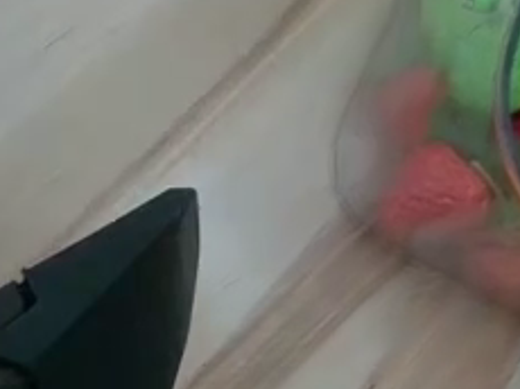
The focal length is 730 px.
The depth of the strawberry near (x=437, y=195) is 0.226 m.
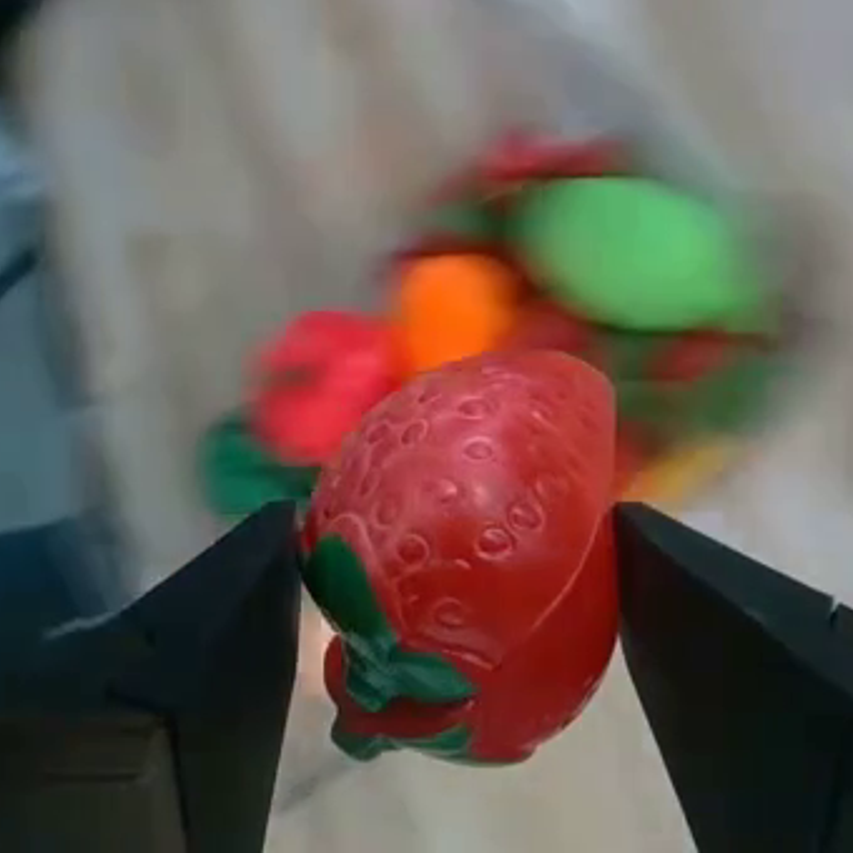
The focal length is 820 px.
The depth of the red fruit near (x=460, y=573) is 0.084 m.
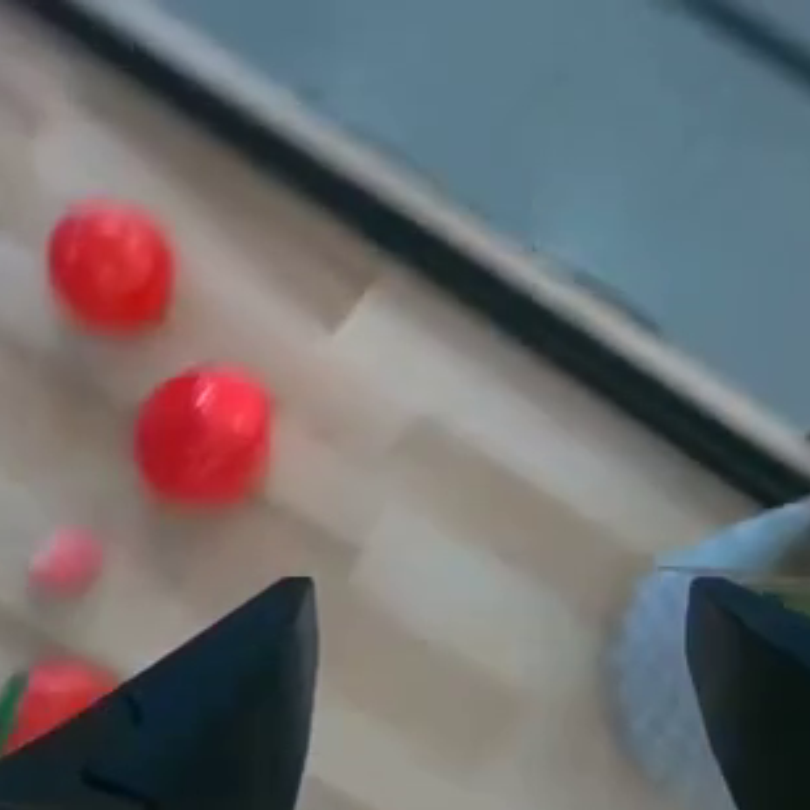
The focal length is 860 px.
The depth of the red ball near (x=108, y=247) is 0.359 m.
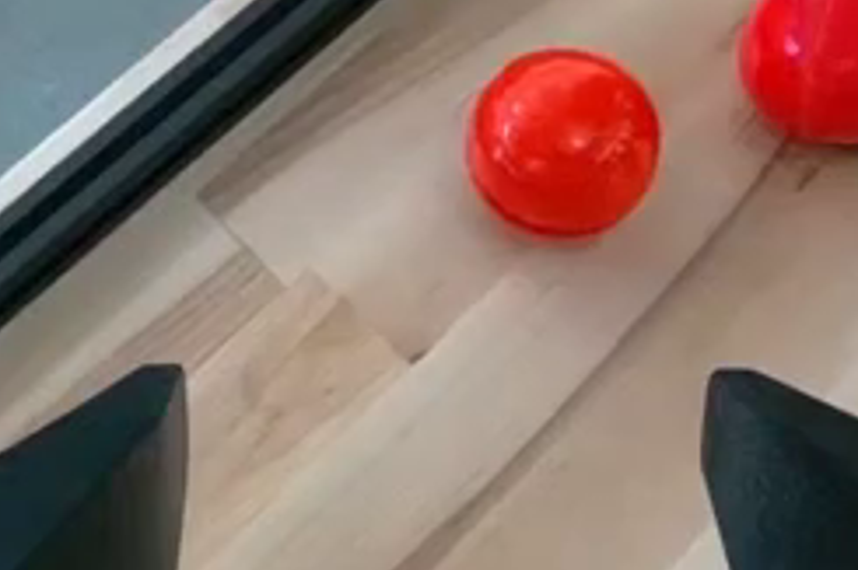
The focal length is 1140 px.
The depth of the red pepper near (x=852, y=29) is 0.303 m.
